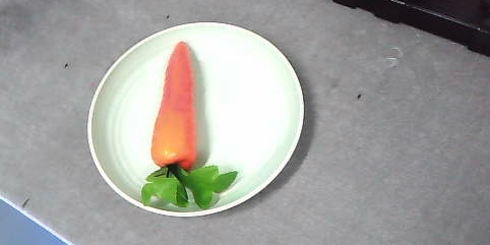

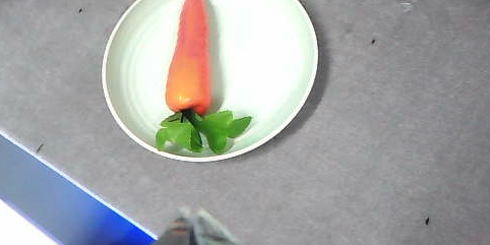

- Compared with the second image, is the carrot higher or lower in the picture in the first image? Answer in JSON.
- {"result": "lower"}
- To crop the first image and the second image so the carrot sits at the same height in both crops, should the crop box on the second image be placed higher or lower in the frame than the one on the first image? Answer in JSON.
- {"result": "higher"}
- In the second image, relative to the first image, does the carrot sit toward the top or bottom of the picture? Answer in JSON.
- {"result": "top"}
